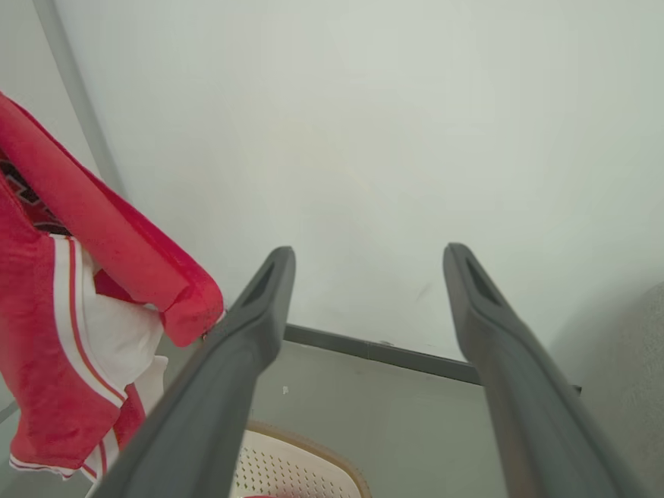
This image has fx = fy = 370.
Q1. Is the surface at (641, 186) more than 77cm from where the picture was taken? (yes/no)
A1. No.

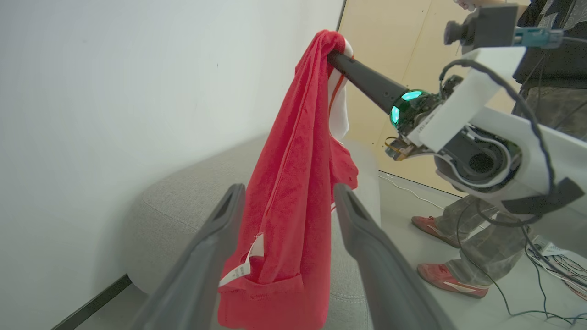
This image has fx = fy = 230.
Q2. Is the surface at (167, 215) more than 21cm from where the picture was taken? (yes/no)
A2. Yes.

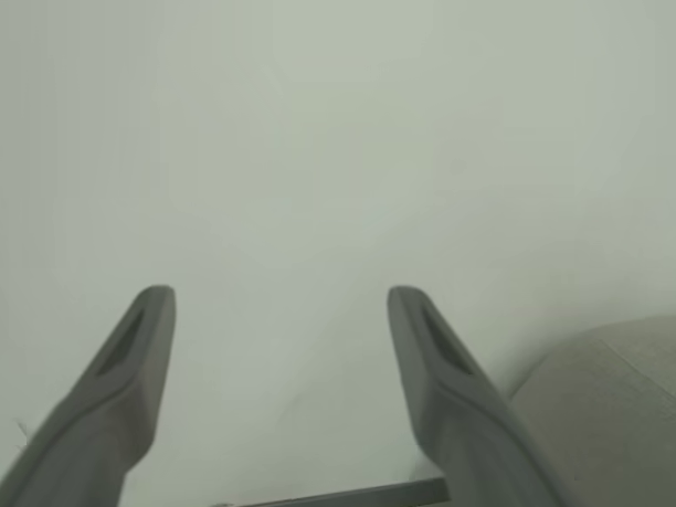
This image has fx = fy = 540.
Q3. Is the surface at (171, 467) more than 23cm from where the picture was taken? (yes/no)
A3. Yes.

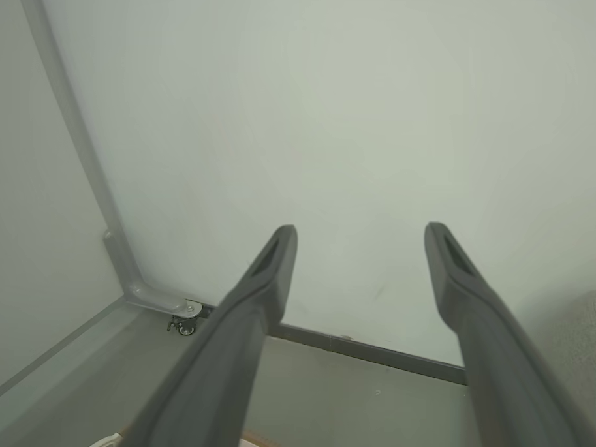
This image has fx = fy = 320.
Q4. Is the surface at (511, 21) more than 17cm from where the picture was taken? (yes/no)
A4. Yes.

